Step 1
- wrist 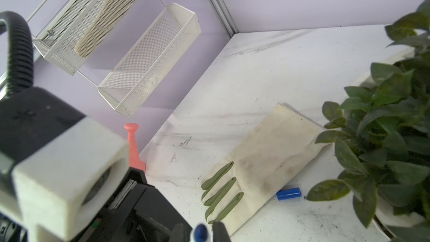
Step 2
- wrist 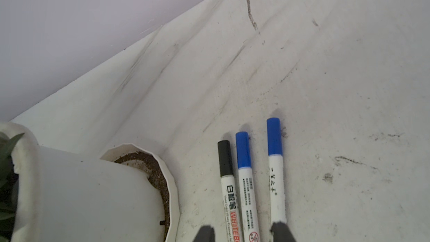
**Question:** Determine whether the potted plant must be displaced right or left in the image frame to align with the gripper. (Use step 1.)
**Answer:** Left

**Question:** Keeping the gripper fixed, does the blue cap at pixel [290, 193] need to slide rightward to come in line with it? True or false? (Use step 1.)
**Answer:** False

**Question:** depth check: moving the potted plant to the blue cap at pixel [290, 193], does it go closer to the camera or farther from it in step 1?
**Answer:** Farther

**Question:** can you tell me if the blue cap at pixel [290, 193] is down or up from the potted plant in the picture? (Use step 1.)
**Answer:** Down

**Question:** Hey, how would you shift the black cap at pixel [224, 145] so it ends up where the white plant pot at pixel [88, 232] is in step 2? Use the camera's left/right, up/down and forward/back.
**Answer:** Left by 9.4 centimetres, down by 4.6 centimetres, back by 7.3 centimetres

